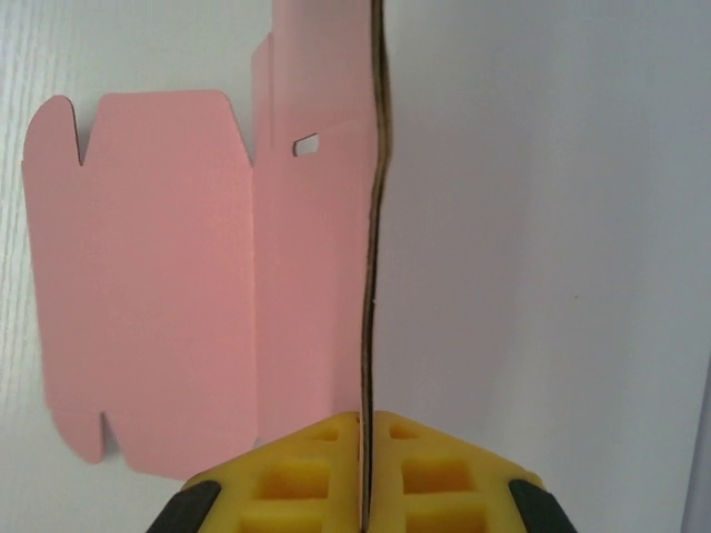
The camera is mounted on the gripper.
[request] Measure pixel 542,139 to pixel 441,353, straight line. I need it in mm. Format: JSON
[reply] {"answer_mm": 187}
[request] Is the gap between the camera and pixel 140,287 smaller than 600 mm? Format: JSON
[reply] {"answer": true}
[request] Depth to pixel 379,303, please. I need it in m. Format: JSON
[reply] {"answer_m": 0.316}
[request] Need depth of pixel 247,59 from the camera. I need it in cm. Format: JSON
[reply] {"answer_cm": 27.2}
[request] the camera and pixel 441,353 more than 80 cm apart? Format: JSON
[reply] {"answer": false}
